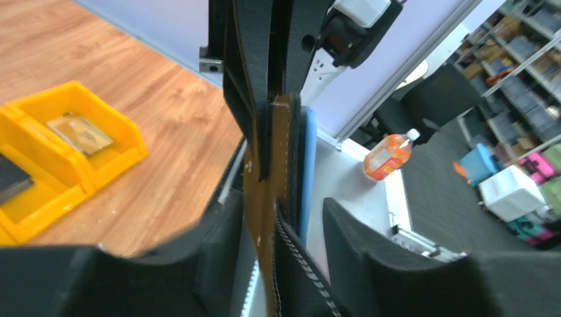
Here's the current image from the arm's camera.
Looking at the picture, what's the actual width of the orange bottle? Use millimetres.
Edge to edge, the orange bottle spans 96 mm.

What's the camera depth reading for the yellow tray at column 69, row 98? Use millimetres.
From where the picture was taken, the yellow tray at column 69, row 98 is about 526 mm away.

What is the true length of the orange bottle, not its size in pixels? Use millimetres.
The true length of the orange bottle, not its pixel size, is 206 mm.

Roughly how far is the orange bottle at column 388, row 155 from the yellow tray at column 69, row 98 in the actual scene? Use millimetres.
Taking depth into account, the orange bottle at column 388, row 155 and the yellow tray at column 69, row 98 are 811 mm apart.

